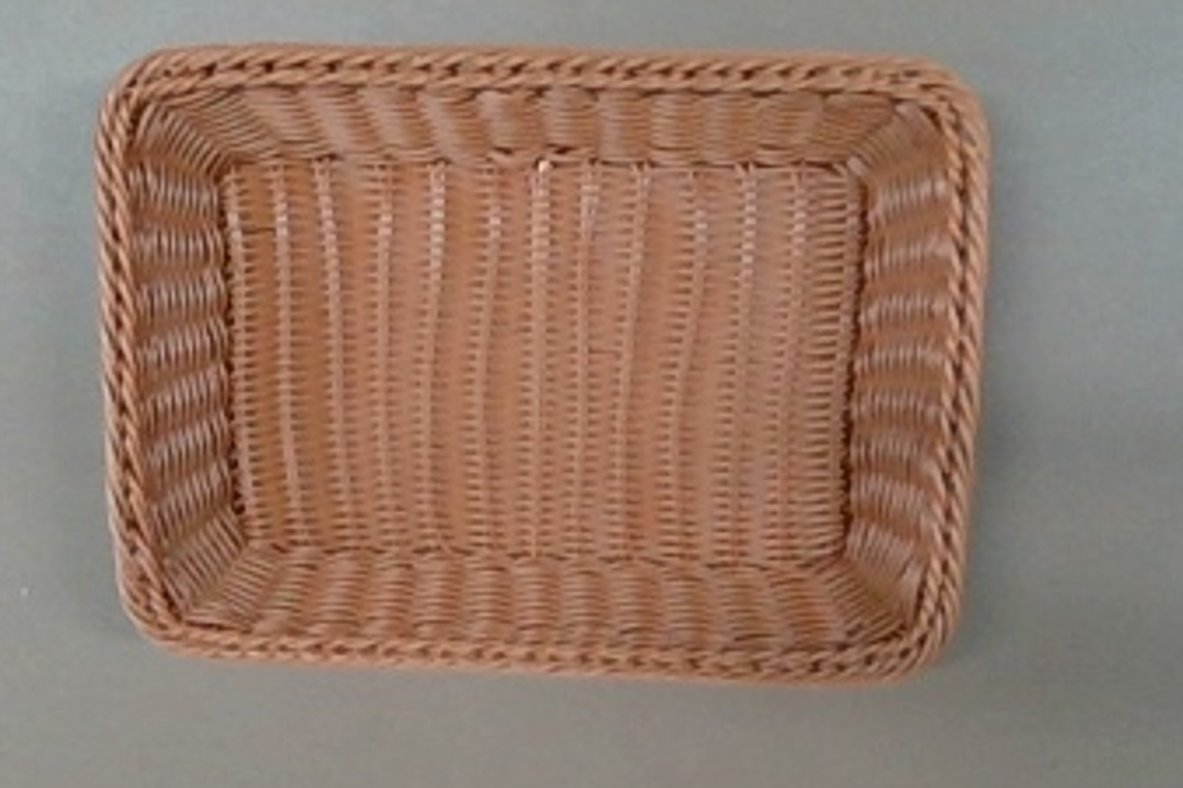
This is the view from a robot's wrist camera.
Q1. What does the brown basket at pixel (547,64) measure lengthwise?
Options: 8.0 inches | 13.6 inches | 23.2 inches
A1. 13.6 inches

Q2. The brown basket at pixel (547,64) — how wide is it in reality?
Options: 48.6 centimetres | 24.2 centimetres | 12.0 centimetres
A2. 24.2 centimetres

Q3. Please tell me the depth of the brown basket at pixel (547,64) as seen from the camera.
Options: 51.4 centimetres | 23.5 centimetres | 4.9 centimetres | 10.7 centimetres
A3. 51.4 centimetres

